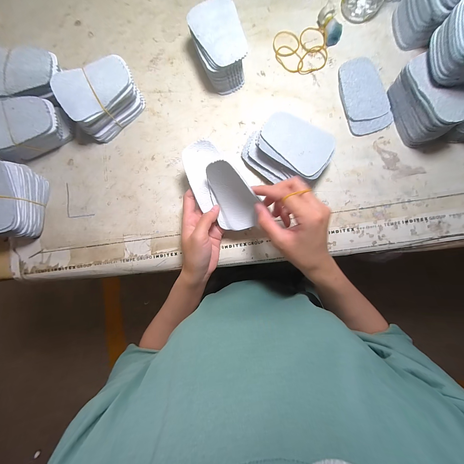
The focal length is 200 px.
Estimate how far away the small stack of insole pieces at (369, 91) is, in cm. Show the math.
Edges: (351, 59), (373, 133)
True size ≈ 12.2 cm
Apparent size = √((373 − 351)² + (133 − 59)²) = 77 px
Depth = focal length × true size / apparent size = 200 × 12.2 / 77 = 31.7 cm
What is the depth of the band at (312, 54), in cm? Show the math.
Edges: (299, 59), (327, 59)
True size ≈ 4.6 cm
Apparent size = 327 − 299 = 28 px
Depth = focal length × true size / apparent size = 200 × 4.6 / 28 = 32.9 cm
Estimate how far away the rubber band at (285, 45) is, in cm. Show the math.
Edges: (272, 43), (299, 43)
True size ≈ 4.4 cm
Apparent size = 299 − 272 = 27 px
Depth = focal length × true size / apparent size = 200 × 4.4 / 27 = 32.6 cm
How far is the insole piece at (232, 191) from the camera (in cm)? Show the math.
Edges: (223, 159), (243, 230)
True size ≈ 9.6 cm
Apparent size = √((243 − 223)² + (230 − 159)²) = 74 px
Depth = focal length × true size / apparent size = 200 × 9.6 / 74 = 25.9 cm
